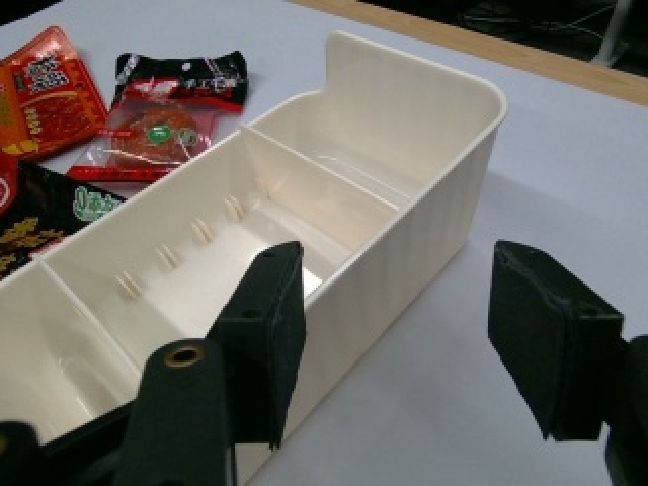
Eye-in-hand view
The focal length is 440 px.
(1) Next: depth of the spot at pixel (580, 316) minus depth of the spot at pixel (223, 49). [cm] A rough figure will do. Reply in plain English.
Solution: Roughly -38cm.
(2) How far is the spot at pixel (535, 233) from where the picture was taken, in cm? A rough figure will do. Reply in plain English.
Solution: Looks like 25cm.
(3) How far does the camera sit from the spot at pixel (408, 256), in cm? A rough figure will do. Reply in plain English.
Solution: 18cm from the camera.
